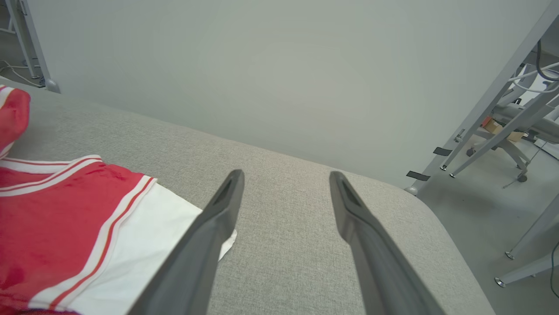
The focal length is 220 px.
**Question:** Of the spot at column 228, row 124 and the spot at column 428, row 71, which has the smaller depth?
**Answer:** The spot at column 428, row 71.

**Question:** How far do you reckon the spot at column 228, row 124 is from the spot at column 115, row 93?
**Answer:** 36.5cm.

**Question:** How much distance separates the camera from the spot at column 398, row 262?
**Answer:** 6.1cm.

